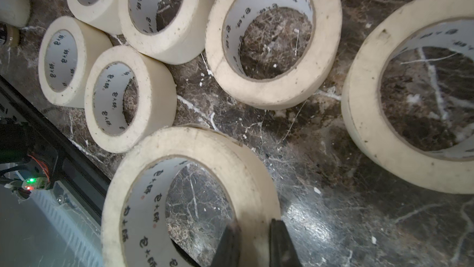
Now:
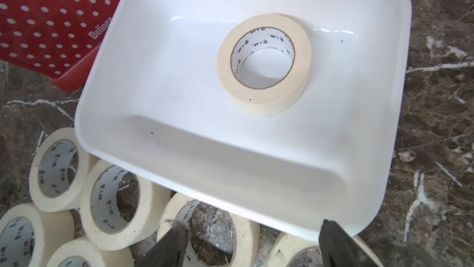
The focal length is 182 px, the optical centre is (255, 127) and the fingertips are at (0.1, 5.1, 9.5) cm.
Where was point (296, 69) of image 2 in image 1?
out of view
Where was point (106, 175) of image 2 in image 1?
out of view
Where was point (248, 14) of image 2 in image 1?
out of view
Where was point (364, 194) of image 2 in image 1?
out of view
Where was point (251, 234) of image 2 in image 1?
[341, 15]
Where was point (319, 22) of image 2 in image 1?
out of view
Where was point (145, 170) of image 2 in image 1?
out of view
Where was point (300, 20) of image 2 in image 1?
out of view
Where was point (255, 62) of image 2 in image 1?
out of view
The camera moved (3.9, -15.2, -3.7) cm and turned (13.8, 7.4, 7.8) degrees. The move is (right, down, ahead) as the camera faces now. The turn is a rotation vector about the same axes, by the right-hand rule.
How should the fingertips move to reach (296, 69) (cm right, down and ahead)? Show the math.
Match in image 1: out of view, so can't triangulate
Depth by eye ~ 20.8 cm
Right of the camera ~ 4.8 cm
Down from the camera ~ -6.3 cm
From the fingertips = (right, down, depth) - fingertips = (4.8, -6.3, 20.8) - (0.1, 5.1, 9.5) = (4.7, -11.4, 11.3) cm
Between the fingers? no
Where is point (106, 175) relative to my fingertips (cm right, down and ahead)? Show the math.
Match in image 1: out of view, so can't triangulate
Depth by eye ~ 25.5 cm
Right of the camera ~ -20.9 cm
Down from the camera ~ 6.2 cm
From the fingertips = (right, down, depth) - fingertips = (-20.9, 6.2, 25.5) - (0.1, 5.1, 9.5) = (-21.0, 1.1, 16.0) cm
Between the fingers? no
